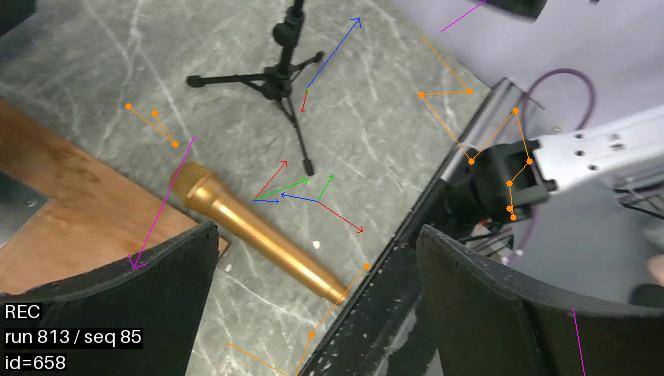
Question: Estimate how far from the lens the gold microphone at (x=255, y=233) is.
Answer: 37.0 centimetres

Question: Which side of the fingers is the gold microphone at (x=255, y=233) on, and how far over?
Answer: left 7.8 centimetres

